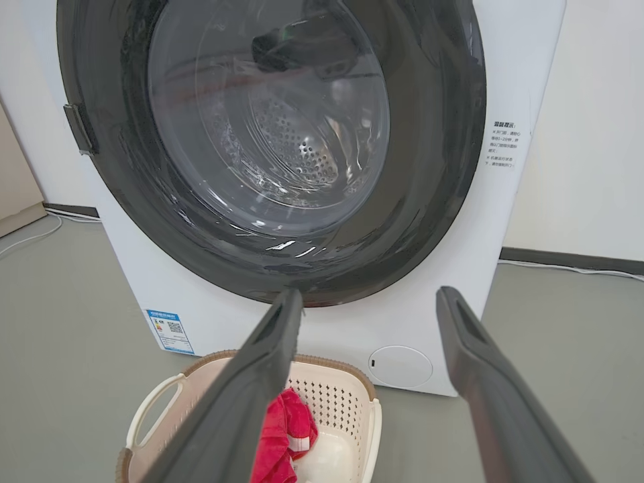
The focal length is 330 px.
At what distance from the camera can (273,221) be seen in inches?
18.98

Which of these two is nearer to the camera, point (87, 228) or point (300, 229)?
point (300, 229)

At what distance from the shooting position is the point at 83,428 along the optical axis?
61.3 centimetres

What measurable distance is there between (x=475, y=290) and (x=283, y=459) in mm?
361

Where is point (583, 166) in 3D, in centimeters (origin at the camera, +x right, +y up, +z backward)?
(60.4, 17.4, -67.8)

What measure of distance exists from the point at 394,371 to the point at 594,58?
721 mm

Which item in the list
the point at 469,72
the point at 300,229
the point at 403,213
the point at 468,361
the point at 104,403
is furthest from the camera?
the point at 104,403

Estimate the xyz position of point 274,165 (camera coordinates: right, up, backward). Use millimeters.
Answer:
(-65, 107, -470)

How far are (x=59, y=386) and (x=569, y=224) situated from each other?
1.211m

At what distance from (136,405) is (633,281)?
1.204 meters

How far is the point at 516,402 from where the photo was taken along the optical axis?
62 millimetres

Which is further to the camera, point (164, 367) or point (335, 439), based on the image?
point (164, 367)

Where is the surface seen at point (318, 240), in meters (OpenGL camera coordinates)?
(-0.004, 0.001, -0.442)

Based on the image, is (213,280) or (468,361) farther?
(213,280)

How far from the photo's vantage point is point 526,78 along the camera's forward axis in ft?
0.987

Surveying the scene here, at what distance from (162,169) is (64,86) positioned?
0.142 meters

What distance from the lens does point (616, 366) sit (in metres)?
0.582

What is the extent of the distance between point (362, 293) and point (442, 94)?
0.263 metres

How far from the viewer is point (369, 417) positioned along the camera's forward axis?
1.453 ft

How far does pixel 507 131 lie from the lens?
329mm

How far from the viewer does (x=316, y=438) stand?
528 millimetres

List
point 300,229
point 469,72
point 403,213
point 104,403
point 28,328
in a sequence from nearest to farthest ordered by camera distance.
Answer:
point 469,72
point 403,213
point 300,229
point 104,403
point 28,328

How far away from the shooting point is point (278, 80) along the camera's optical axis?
1.336 ft
